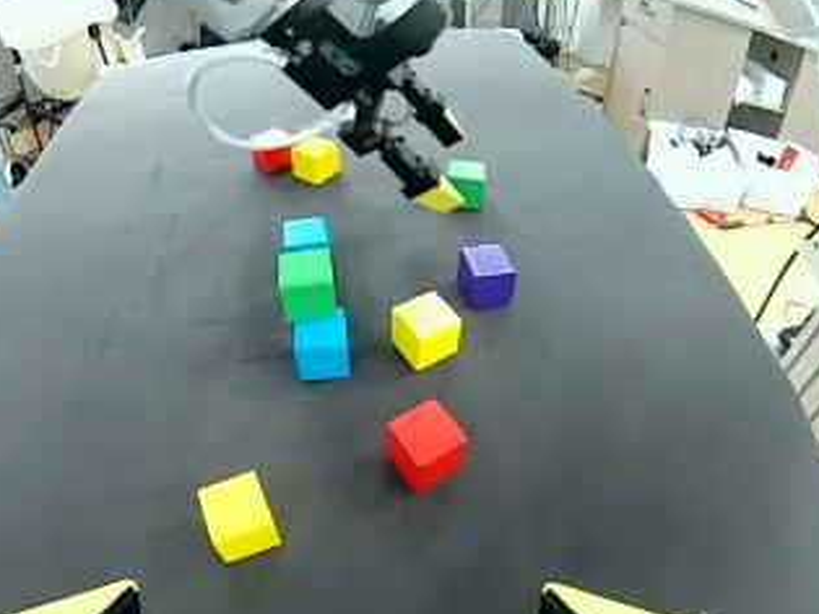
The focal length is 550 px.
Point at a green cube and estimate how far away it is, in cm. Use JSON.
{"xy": [308, 269], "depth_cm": 30.6}
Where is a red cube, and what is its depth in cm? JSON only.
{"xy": [425, 438], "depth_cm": 27.0}
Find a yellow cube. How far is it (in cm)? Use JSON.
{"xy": [235, 503], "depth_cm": 25.5}
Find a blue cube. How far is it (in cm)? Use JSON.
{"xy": [321, 339], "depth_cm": 31.2}
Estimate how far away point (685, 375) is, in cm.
31.8
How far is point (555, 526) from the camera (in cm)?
26.6
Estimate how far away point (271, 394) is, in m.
0.329
